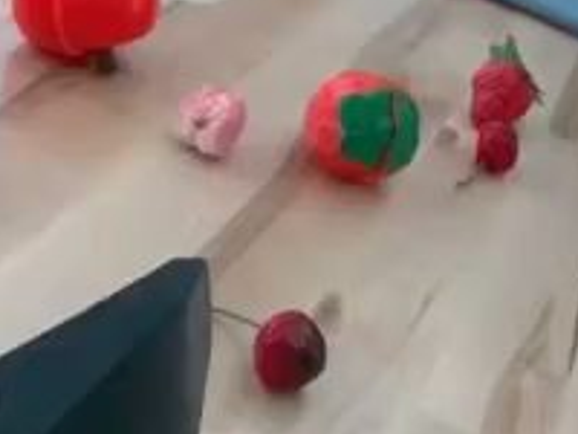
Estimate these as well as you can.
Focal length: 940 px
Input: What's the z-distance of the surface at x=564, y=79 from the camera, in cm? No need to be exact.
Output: ~46 cm
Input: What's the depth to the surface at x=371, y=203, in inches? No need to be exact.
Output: ~14 in
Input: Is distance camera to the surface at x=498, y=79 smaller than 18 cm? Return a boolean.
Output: false
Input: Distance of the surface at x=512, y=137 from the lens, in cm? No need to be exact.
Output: ~39 cm
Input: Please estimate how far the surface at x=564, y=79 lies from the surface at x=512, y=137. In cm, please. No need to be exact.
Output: ~9 cm
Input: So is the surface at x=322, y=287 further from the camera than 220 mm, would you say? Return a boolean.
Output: true
